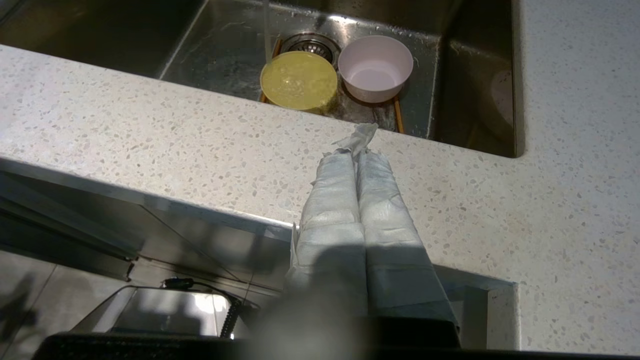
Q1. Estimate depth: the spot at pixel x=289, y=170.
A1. 247 mm.

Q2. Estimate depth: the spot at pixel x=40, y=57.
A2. 282 mm.

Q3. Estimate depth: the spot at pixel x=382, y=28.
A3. 609 mm.

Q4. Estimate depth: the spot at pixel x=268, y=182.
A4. 242 mm.

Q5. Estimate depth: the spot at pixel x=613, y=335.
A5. 203 mm.

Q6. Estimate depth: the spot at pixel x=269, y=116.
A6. 266 mm.

